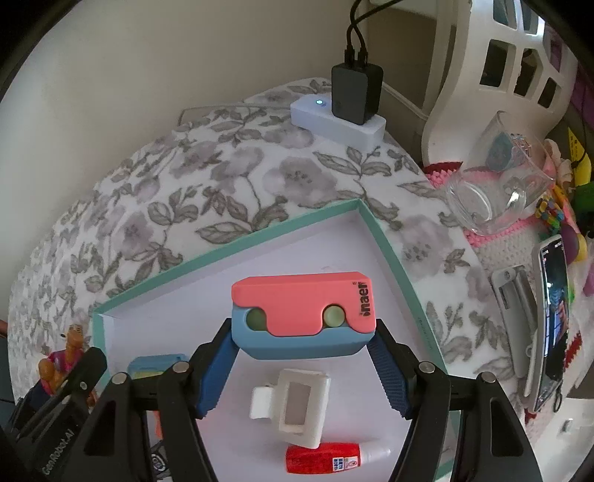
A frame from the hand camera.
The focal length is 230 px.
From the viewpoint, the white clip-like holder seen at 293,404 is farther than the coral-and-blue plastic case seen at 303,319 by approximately twenty-four millimetres.
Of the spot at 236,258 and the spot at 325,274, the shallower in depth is the spot at 325,274.
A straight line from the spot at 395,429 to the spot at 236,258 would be one hundred ninety-five millimetres long.
